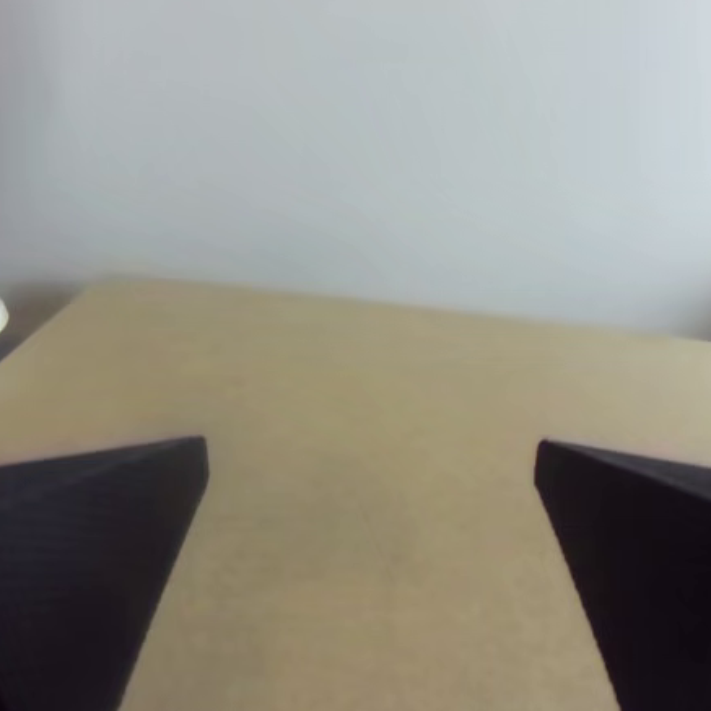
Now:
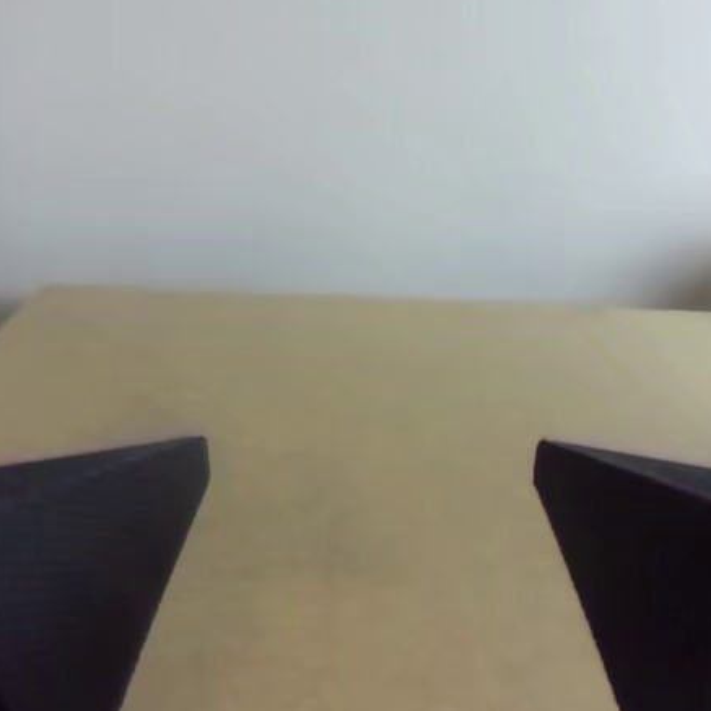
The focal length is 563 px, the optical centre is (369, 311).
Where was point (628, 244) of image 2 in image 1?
[682, 275]
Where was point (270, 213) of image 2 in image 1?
[333, 219]
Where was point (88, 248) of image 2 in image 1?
[148, 239]
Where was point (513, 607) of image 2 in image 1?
[554, 625]
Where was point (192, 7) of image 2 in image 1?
[267, 9]
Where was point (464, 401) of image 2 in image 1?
[517, 419]
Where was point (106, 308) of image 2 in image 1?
[166, 300]
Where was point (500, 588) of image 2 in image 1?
[543, 605]
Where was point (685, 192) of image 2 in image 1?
out of view
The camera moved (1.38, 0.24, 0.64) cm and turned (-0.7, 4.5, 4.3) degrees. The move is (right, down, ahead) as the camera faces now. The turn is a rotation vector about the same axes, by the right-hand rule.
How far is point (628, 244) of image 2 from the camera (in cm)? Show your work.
In image 1: (682, 275)
Lens distortion: too large to triangulate
Depth ~ 72.2 cm
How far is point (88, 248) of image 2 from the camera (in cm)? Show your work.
In image 1: (148, 239)
Lens distortion: too large to triangulate
Depth ~ 64.1 cm
